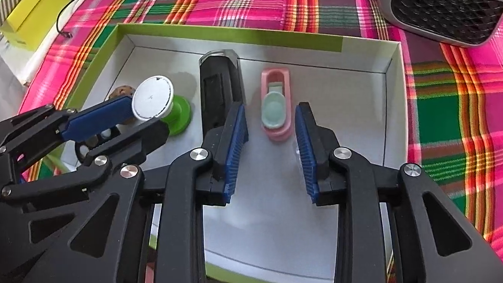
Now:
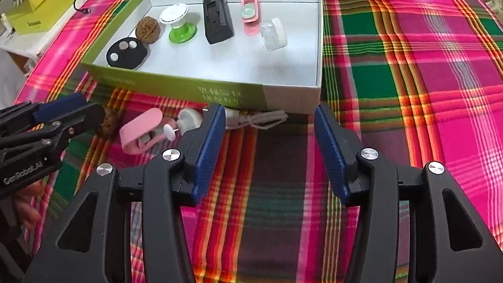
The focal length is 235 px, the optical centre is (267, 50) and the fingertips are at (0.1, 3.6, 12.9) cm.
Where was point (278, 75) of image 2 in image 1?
[316, 221]
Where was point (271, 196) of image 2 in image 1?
out of view
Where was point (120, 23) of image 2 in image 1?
[95, 77]
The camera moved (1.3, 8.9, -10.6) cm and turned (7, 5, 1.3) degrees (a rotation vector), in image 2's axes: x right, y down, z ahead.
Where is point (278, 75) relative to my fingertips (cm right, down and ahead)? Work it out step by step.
Match in image 1: (316, 221)
Lens distortion: too large to triangulate
Depth by eye ≈ 19.8 cm
Right of the camera = (x - centre x) * depth / focal length = (278 - 267) * 19.8 / 235 = 0.9 cm
Down from the camera = (y - centre y) * depth / focal length = (75 - 50) * 19.8 / 235 = 2.1 cm
From the fingertips = (right, down, depth) - fingertips = (0.9, 2.1, 19.8) - (0.1, 3.6, 12.9) = (0.8, -1.5, 6.9) cm
If I closed now, would that point be between the fingertips? no
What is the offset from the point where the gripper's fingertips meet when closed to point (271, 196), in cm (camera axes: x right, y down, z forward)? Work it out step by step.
Match in image 1: out of view, so can't triangulate
Depth by eye ≈ 13.0 cm
Right of the camera ≈ 0.2 cm
Down from the camera ≈ 9.4 cm
From the fingertips = (right, down, depth) - fingertips = (0.2, 9.4, 13.0) - (0.1, 3.6, 12.9) = (0.1, 5.8, 0.1) cm
If I closed now, would that point be between the fingertips? no
